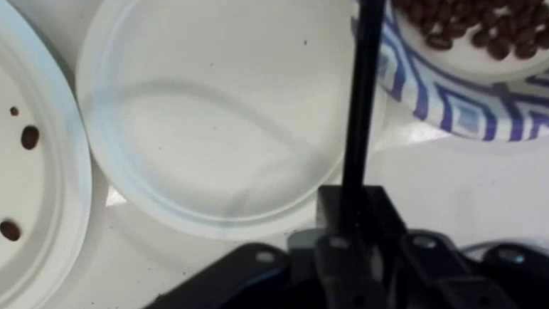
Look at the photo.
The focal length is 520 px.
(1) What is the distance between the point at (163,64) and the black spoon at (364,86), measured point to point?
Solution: around 14.2 centimetres
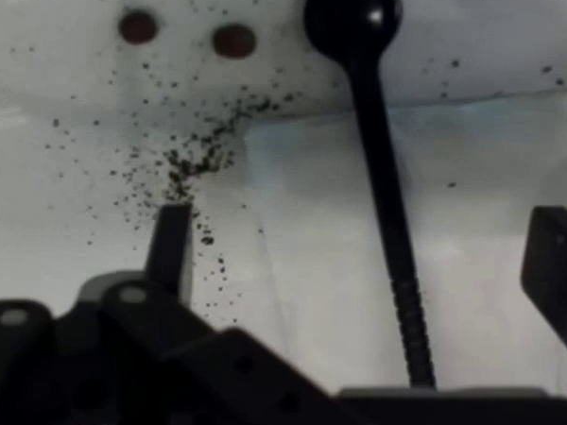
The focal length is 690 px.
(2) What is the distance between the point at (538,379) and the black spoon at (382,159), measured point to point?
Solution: around 9.7 centimetres
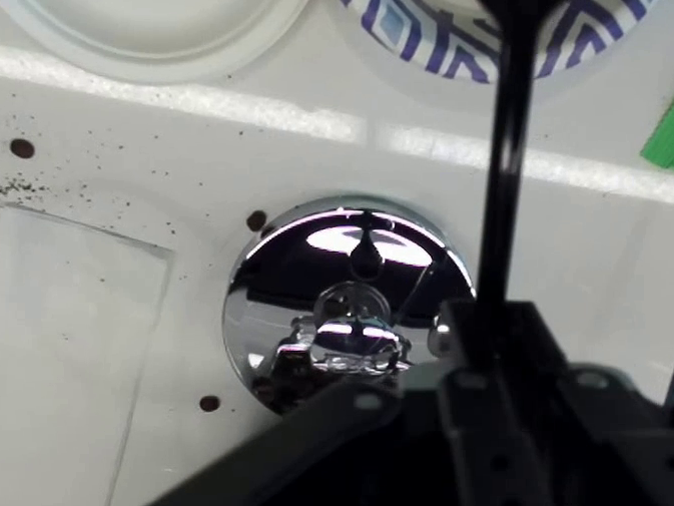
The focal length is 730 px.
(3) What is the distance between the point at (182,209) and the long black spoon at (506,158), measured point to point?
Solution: around 23.7 centimetres
